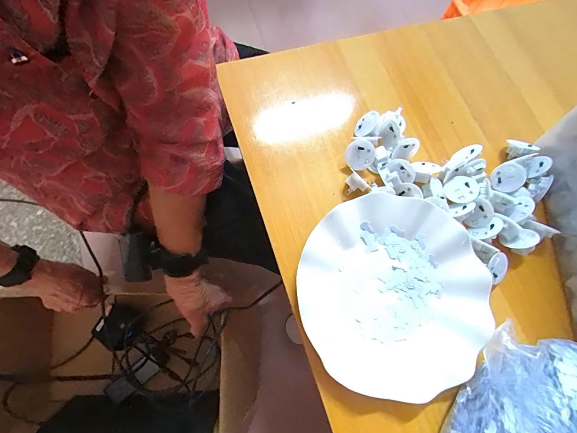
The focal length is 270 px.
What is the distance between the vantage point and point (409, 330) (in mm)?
265

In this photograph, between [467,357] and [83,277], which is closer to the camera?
[467,357]

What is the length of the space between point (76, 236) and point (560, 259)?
39.61 inches

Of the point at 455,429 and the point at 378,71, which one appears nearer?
the point at 455,429

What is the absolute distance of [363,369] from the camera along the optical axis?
0.799ft

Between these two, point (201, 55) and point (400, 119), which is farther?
point (400, 119)

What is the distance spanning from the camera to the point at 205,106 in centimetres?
28.1

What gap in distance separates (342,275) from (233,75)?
0.889 ft

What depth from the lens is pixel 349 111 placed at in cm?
33.9

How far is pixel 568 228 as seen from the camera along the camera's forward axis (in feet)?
0.946

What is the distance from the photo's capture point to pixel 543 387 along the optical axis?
0.232m

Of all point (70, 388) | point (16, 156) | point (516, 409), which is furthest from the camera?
point (70, 388)

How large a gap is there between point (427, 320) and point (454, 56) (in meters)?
0.354

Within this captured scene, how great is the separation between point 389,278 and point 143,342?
57.1 cm

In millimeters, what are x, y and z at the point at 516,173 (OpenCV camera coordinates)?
(257, -49, 310)

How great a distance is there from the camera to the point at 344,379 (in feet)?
0.772

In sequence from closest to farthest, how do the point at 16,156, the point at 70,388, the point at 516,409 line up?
the point at 516,409 < the point at 16,156 < the point at 70,388

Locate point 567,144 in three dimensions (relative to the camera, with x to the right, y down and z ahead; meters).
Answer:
(0.296, -0.076, 0.291)

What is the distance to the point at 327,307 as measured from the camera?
259 mm

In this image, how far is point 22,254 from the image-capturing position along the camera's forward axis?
0.419 metres

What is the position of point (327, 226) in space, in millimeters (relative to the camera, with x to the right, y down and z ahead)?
(39, 10, 272)

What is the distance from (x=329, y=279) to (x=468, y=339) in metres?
0.137

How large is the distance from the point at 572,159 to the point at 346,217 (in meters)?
0.244
